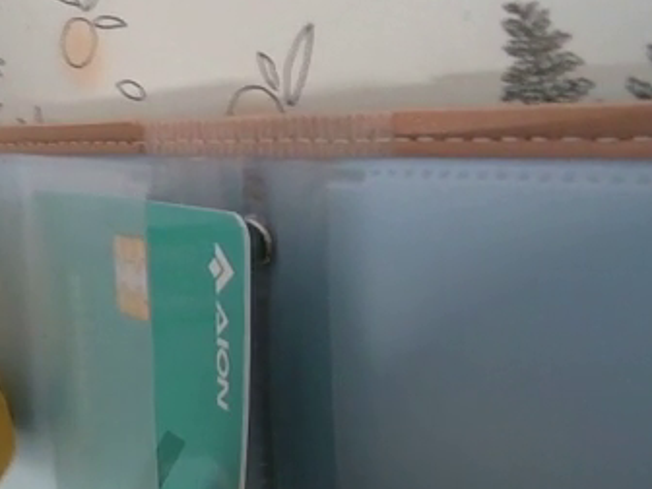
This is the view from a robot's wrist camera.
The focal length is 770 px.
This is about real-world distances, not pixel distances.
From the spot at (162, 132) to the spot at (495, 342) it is 59 mm.
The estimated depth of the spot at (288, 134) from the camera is 101 mm.
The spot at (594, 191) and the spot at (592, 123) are 8 mm apart.
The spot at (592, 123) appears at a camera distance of 80 mm.
